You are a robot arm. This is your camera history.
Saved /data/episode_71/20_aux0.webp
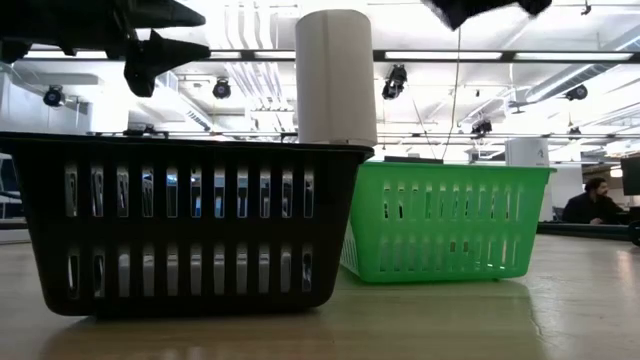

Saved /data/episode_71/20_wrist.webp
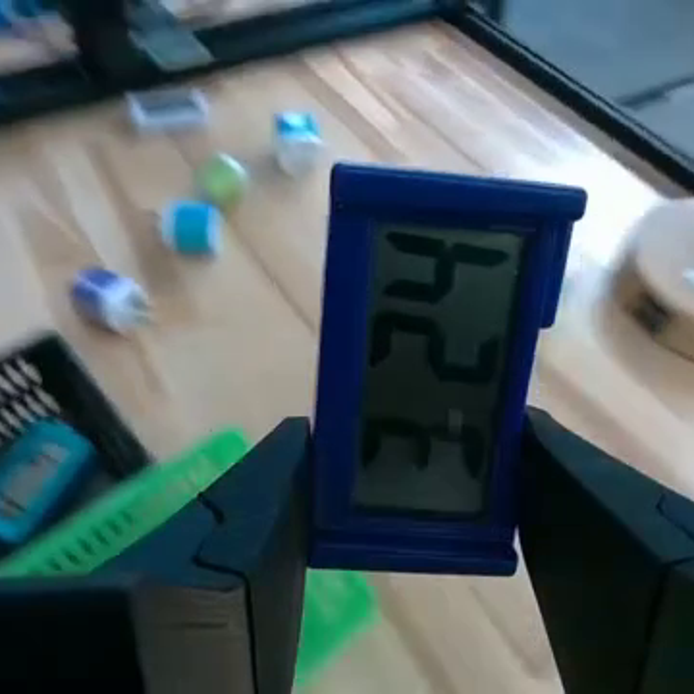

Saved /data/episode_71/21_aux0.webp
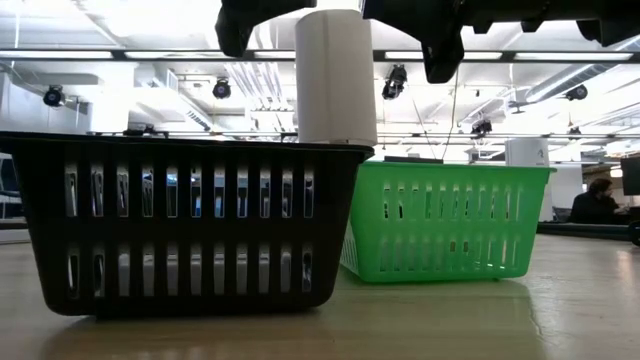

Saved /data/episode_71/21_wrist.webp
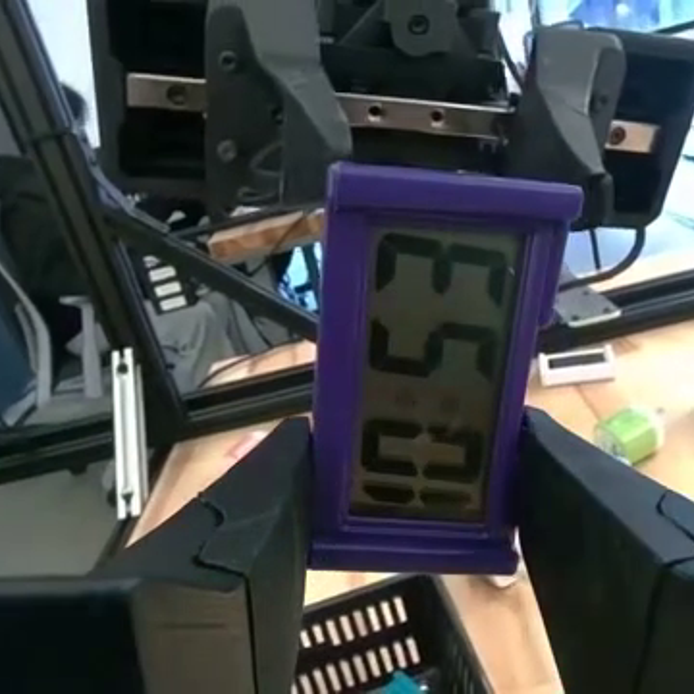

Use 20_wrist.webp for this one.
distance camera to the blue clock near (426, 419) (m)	0.097
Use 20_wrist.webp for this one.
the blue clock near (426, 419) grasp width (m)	0.031
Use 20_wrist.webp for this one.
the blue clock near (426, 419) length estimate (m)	0.060
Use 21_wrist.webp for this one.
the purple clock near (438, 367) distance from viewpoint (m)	0.092
